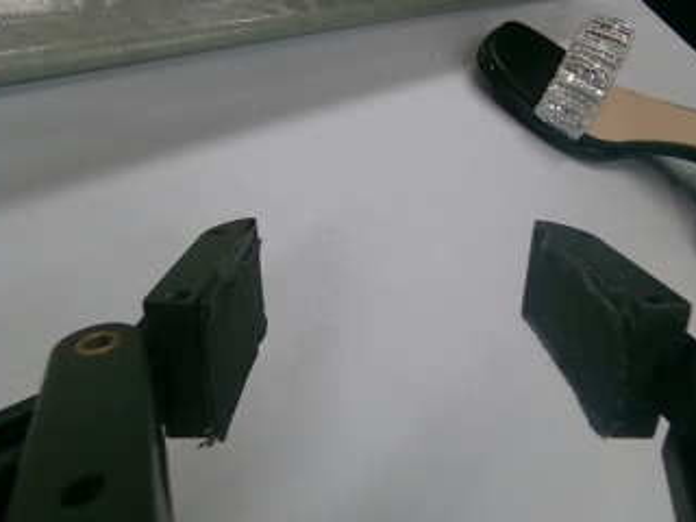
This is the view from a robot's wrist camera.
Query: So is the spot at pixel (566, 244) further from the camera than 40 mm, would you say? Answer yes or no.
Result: yes
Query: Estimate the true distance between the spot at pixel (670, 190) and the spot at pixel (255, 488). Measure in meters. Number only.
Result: 0.317
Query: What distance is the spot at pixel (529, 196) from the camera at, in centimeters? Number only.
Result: 24.6
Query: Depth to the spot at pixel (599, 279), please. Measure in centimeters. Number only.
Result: 8.3
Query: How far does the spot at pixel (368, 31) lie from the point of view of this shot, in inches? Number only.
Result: 10.5
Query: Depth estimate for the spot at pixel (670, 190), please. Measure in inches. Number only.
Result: 12.0
